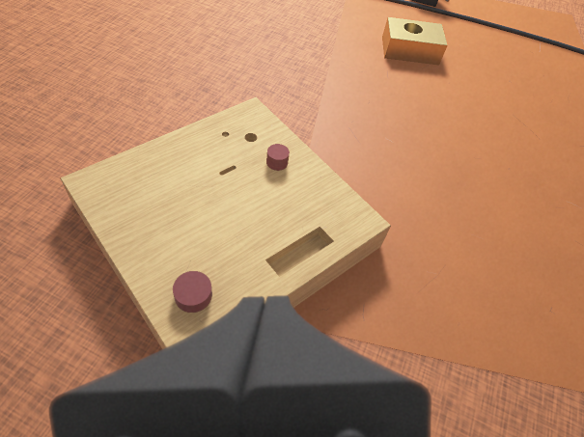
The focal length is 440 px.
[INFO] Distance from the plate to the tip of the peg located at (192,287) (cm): 1.1 cm
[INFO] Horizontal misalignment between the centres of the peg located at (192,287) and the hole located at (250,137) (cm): 15.5 cm
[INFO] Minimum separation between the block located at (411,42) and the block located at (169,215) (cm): 19.8 cm
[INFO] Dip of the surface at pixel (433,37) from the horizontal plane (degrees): 0 degrees
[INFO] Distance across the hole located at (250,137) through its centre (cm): 1.1 cm
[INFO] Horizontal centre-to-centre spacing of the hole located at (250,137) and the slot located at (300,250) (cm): 12.0 cm
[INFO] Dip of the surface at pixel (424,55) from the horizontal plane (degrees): 90 degrees
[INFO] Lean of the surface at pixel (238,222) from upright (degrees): 90 degrees
